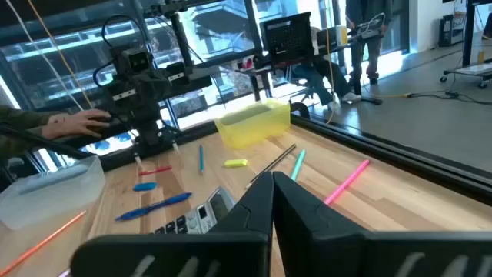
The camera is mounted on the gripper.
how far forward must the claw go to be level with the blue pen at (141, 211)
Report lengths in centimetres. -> 28.3
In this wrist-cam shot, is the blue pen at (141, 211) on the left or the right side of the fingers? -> left
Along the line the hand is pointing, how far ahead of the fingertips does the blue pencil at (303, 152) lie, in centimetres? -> 37.3
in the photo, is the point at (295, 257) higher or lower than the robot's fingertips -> lower
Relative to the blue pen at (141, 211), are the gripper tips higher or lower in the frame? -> higher
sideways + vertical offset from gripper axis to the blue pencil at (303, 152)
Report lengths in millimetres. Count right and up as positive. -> 96, -151
